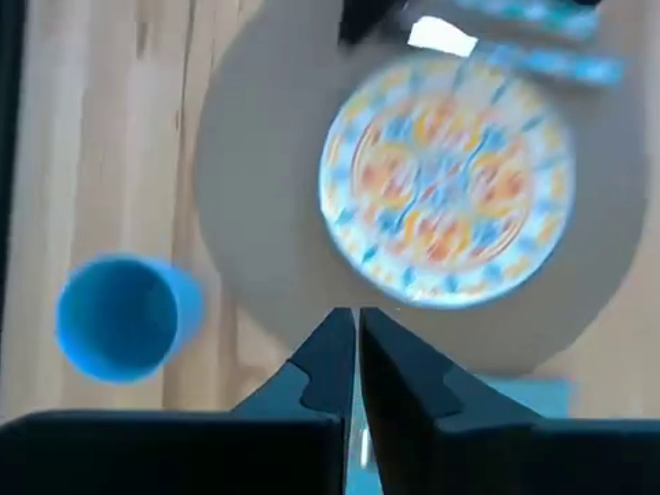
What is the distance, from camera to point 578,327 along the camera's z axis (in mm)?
369

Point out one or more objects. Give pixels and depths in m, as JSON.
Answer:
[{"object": "smooth blue plastic cup", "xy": [120, 316], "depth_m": 0.325}]

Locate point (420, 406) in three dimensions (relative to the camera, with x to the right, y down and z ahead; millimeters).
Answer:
(12, 22, 61)

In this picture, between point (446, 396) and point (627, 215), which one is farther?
point (627, 215)

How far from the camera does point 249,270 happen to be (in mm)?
369

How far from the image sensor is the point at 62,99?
38.0cm

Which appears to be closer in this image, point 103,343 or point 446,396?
point 446,396

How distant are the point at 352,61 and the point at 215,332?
25.9 cm

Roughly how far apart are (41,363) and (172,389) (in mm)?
113

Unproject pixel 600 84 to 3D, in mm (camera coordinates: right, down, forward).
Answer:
(233, -141, 390)

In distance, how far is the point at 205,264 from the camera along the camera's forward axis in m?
0.370

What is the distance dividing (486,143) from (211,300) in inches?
10.30

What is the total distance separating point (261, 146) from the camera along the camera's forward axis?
378mm

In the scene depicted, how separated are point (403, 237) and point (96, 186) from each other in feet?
0.862

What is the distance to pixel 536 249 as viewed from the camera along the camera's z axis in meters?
0.358

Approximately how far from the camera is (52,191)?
0.372 m

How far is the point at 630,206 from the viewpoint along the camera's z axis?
0.380 meters
